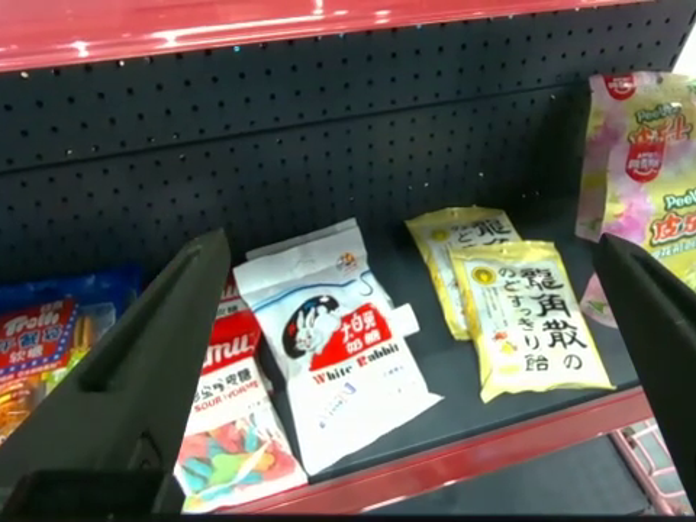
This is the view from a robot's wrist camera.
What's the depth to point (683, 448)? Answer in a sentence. The camera is 8.7cm from point (683, 448).
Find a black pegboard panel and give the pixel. (279, 145)
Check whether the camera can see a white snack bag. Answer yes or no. yes
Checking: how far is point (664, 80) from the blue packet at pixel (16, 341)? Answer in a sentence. That's roughly 73.8cm.
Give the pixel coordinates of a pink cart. The camera can't see the pink cart from here.
